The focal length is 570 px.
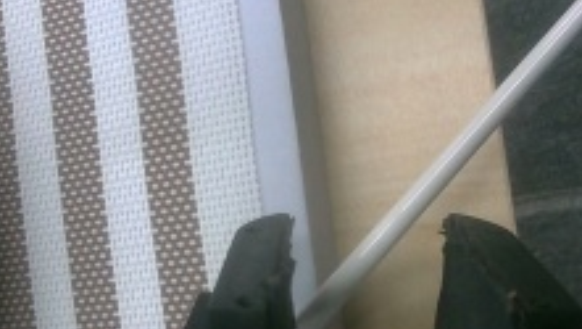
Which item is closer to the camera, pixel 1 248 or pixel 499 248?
pixel 499 248

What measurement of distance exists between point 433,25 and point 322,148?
0.038m

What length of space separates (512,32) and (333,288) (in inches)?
27.92

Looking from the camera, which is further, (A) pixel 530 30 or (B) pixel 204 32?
(A) pixel 530 30

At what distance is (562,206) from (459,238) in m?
0.665

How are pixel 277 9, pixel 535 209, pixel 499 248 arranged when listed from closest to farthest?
pixel 499 248, pixel 277 9, pixel 535 209

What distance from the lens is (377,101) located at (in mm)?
134

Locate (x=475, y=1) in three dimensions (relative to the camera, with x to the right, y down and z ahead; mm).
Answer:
(42, -36, 131)

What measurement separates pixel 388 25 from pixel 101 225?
8.0cm

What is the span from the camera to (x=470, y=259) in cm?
8.0

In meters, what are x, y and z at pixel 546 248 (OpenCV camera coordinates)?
(0.311, 0.102, 0.675)

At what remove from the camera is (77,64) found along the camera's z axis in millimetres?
138

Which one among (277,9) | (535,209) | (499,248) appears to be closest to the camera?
(499,248)

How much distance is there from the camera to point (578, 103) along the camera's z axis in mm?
687

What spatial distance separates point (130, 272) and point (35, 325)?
29mm

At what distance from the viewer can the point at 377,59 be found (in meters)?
0.135

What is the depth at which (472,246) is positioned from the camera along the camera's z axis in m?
0.082

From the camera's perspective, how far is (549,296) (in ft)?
0.222

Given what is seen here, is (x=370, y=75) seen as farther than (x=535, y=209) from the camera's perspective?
No

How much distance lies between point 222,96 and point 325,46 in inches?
1.18

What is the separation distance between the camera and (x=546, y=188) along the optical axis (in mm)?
684

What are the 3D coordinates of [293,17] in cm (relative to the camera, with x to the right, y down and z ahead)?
(0.1, -3.3, 13.2)

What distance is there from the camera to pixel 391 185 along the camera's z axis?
13.1 cm
